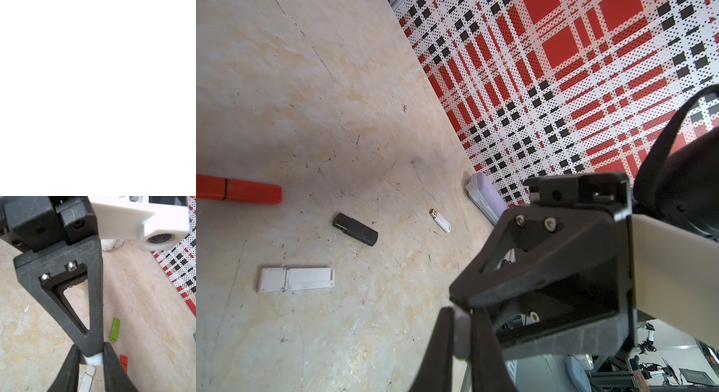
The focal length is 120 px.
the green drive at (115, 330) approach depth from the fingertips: 16.0 cm
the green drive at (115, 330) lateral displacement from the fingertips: 6.3 cm right
